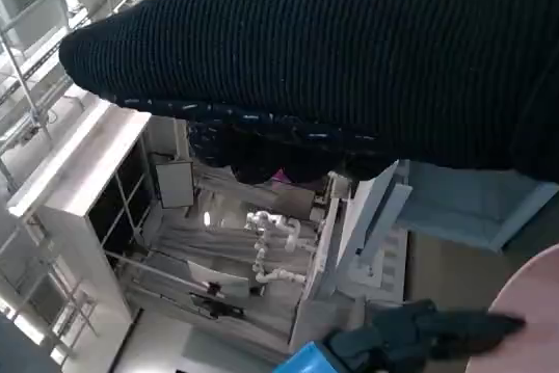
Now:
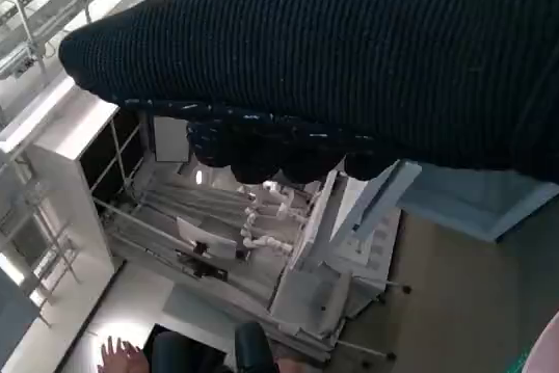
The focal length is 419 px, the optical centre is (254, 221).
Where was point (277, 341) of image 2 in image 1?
out of view
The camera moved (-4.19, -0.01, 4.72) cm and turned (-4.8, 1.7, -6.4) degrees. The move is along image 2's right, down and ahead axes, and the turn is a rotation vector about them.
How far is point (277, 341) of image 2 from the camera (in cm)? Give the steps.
Same point in image 1: out of view, so can't triangulate
Estimated depth: about 422.5 cm
